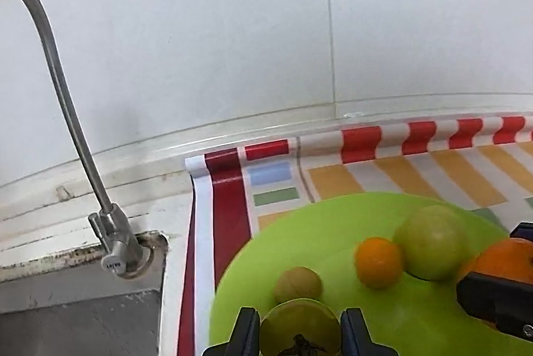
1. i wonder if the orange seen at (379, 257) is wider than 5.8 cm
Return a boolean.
False
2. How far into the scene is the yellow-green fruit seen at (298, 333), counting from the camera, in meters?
0.111
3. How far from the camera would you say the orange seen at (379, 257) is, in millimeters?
209
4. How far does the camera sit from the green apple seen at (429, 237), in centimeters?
20.3
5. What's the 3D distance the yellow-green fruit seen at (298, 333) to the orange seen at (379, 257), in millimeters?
112
